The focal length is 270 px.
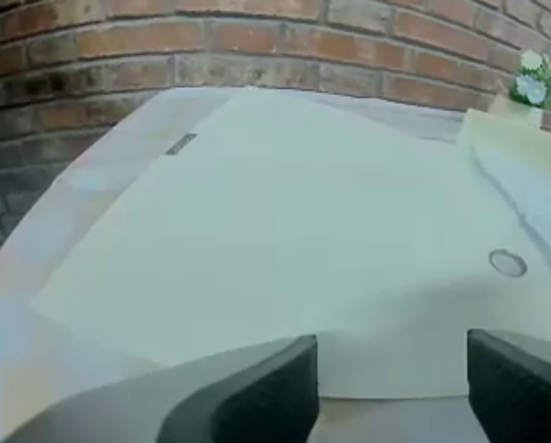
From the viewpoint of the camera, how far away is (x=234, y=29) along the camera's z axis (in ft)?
1.334

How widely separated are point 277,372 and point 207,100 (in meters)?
0.429

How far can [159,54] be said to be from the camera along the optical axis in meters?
0.429

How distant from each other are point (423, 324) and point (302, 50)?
466 mm

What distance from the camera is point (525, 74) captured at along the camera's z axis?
269mm

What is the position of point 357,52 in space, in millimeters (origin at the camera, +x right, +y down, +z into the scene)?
(125, -304, 419)

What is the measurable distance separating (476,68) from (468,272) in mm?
536

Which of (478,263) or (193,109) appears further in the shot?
(193,109)

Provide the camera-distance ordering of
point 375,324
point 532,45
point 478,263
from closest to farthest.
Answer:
point 375,324, point 478,263, point 532,45

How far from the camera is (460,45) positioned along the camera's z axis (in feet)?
1.264

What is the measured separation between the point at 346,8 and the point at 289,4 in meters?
0.096

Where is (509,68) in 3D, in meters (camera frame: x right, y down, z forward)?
(0.494, -0.362, 0.396)

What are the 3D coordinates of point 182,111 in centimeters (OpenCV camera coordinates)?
(-13.7, -14.9, 38.5)

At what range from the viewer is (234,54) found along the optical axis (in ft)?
1.416

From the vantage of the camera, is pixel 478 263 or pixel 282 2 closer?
pixel 478 263

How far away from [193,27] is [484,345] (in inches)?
20.89

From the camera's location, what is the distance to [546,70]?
0.819 ft

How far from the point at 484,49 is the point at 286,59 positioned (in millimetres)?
414

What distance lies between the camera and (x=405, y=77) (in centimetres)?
44.0

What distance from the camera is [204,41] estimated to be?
419 millimetres

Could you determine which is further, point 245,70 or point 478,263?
point 245,70

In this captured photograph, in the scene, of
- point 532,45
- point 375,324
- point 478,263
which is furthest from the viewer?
point 532,45

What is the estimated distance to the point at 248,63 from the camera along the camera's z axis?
440 millimetres
